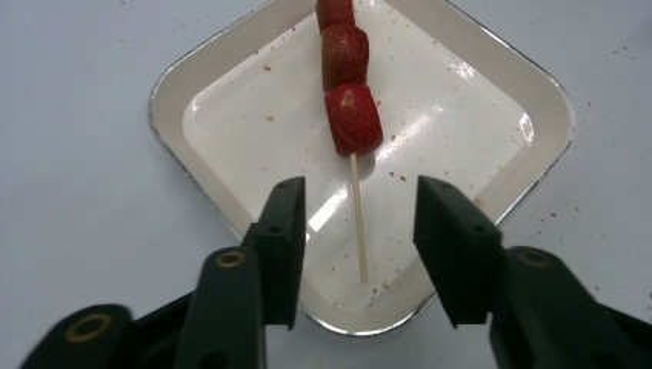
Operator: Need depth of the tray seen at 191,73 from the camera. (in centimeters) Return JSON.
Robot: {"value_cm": 16.0}
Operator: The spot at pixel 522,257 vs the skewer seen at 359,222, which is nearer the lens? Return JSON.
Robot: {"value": "spot at pixel 522,257"}
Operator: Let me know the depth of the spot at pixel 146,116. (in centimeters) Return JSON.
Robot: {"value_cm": 16.7}
